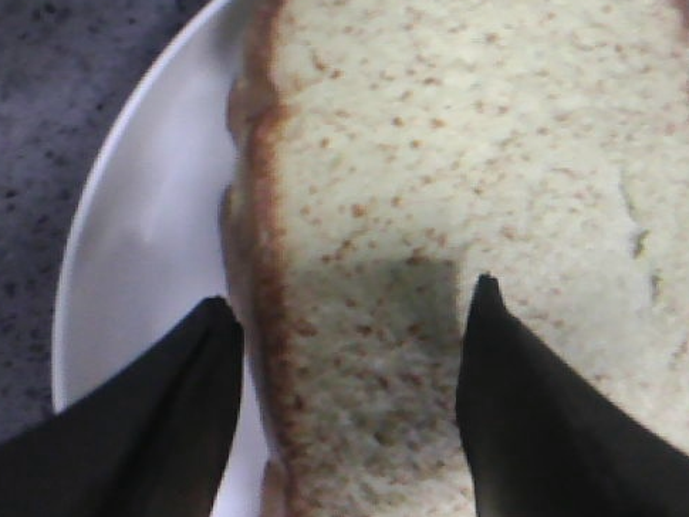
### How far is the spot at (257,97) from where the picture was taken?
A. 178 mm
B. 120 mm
B

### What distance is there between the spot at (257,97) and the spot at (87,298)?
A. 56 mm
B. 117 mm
A

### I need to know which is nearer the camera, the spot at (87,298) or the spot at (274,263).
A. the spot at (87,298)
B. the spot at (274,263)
B

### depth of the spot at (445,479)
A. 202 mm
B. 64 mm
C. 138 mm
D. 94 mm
C

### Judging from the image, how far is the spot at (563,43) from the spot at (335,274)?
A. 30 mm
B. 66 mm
B

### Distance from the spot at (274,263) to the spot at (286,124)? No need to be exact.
24 mm

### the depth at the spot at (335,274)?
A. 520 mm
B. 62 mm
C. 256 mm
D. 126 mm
D

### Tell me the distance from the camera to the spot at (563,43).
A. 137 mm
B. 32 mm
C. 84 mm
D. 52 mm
A

